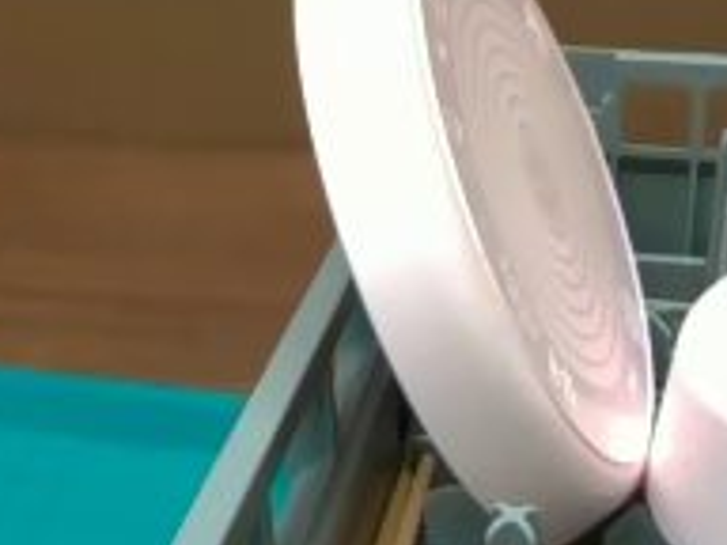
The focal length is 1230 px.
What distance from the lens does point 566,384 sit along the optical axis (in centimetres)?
28.5

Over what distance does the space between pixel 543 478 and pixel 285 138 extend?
403 millimetres

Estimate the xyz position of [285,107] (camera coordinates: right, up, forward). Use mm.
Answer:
(-39, 86, 642)

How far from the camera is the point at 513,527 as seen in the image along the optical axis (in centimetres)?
24.5

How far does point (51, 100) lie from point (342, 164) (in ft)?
1.522

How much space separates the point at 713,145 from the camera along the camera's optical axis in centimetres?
50.7

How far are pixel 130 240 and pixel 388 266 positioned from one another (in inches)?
13.35

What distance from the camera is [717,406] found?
0.927 ft

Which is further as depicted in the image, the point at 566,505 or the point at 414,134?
the point at 566,505

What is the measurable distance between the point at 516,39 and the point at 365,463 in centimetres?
12.1

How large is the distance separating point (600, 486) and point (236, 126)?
1.324 feet

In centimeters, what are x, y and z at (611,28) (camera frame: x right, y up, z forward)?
(12.1, 11.8, 58.2)

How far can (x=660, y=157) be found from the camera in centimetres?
47.9

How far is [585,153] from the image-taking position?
366 millimetres

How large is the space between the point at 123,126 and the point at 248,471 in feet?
1.471

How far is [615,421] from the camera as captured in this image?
313 millimetres

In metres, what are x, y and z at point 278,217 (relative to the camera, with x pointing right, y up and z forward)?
(-0.039, 0.026, 0.583)

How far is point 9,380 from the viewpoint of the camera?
443 millimetres

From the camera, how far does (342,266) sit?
32.2cm
